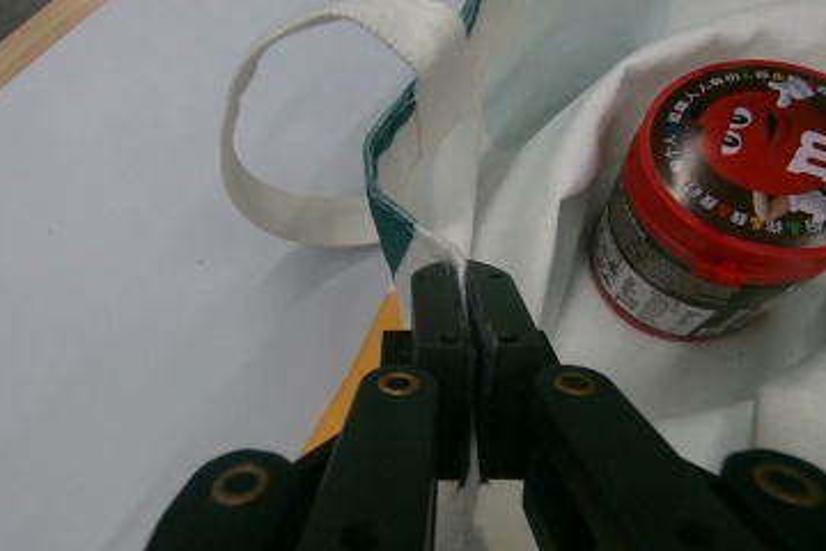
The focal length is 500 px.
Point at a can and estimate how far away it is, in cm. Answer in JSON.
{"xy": [751, 196], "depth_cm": 12.5}
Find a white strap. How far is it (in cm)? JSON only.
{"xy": [418, 26], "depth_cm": 9.8}
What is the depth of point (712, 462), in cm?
16.4
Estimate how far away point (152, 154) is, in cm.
26.0
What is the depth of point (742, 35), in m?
0.161
